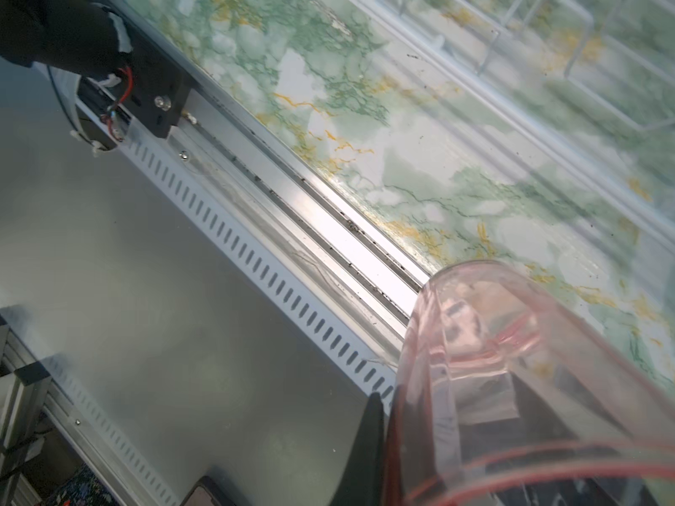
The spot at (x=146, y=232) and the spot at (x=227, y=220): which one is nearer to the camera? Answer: spot at (x=227, y=220)
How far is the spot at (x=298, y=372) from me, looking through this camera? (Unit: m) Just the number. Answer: 0.309
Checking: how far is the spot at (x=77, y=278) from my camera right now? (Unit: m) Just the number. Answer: 0.446
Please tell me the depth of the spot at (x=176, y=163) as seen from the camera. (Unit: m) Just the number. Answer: 0.333
